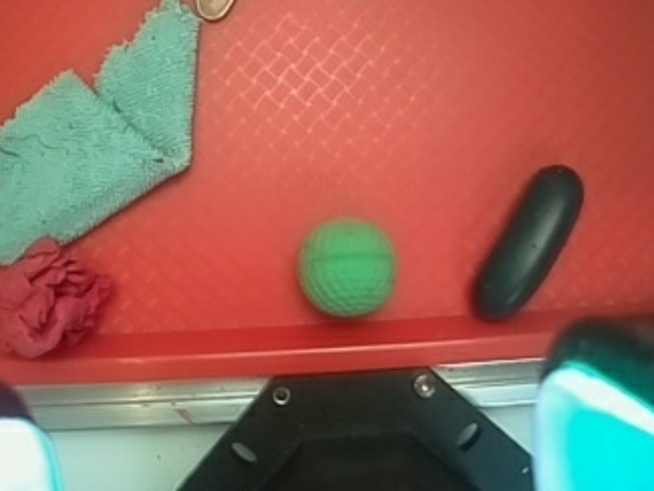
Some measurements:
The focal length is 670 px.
The actual distance between the point at <520, 176> and the point at <196, 29> is close to 15.6 cm.
The estimated depth of the point at <196, 29> from the camera is 27.9 cm.
The straight-line distance between the point at <49, 383> and the point at <240, 264> is 9.3 cm.
The camera sees the point at <186, 252> at a depth of 28.7 cm.
Relative to the camera, the point at <520, 176> sits at a depth of 29.3 cm.
The point at <222, 23> is at a depth of 28.6 cm.
